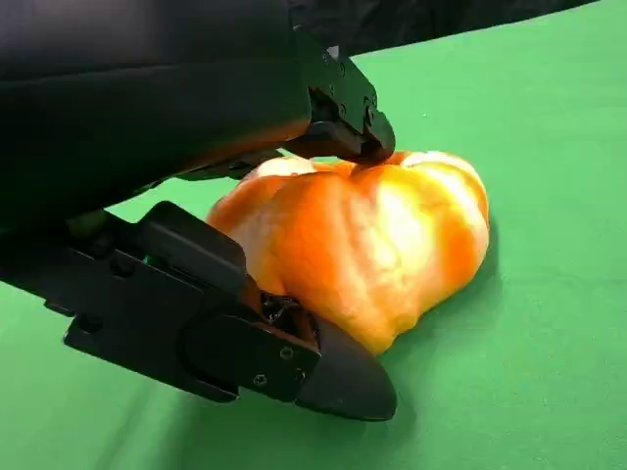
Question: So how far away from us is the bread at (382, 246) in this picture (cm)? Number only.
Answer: 11.4

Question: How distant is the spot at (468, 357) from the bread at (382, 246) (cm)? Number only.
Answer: 4.5

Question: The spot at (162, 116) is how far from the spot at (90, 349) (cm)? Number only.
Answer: 4.9

